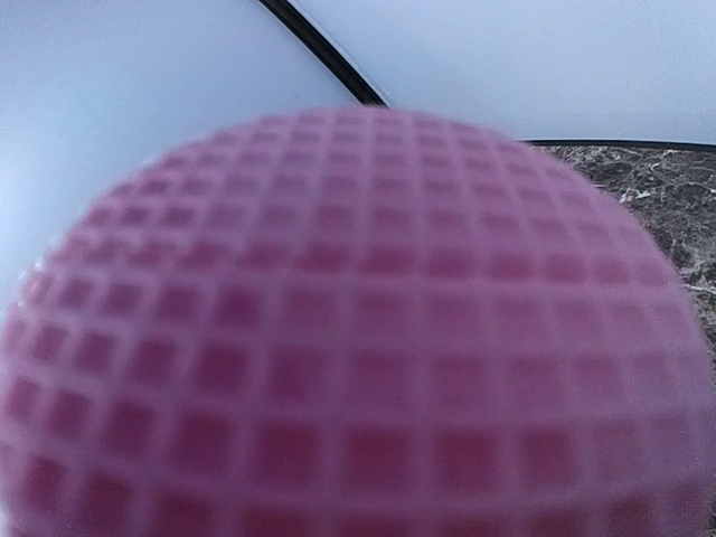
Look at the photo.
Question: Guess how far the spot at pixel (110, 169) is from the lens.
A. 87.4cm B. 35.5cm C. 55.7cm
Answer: C

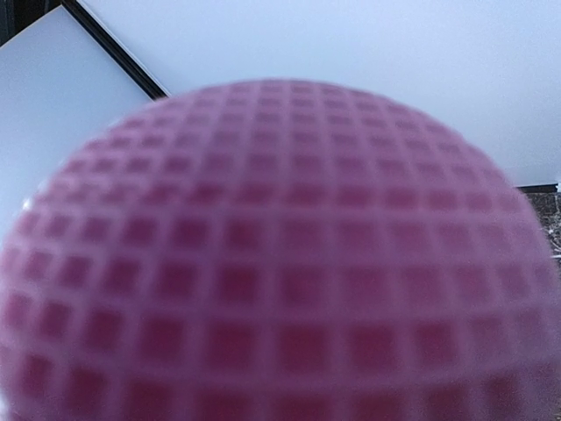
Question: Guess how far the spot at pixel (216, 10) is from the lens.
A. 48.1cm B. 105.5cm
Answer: A

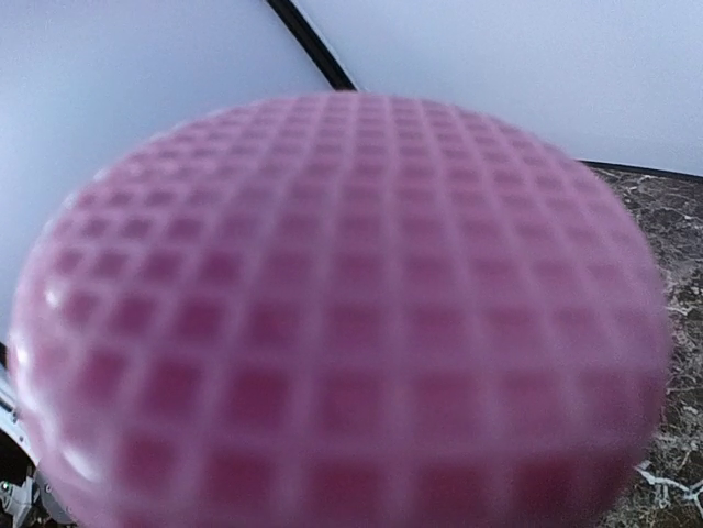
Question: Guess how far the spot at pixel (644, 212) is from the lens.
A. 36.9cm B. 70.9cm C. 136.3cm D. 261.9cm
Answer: A

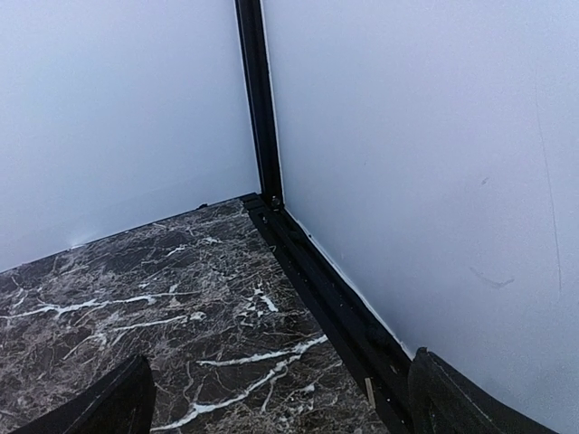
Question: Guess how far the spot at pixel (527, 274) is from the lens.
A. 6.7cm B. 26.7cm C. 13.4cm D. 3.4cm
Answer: C

